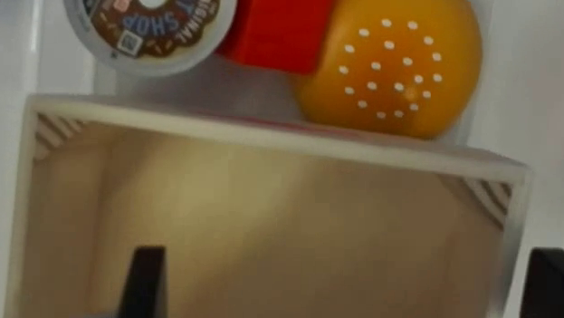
1. Where along the depth axis is point (236, 59), counting from the camera?
[1] 218 mm
[2] 369 mm
[1]
2. From the camera, how far is point (297, 288)?
[1] 123 mm
[2] 953 mm
[3] 481 mm
[4] 243 mm
[4]
3. Give me the range from the camera to point (542, 70).
[1] 186 mm
[2] 272 mm
[2]
4. What is the distance between the camera and point (224, 65)?
[1] 248 mm
[2] 370 mm
[1]
5. Can you tell if point (50, 89) is more than 100 mm away from the camera?
[1] Yes
[2] No
[1]
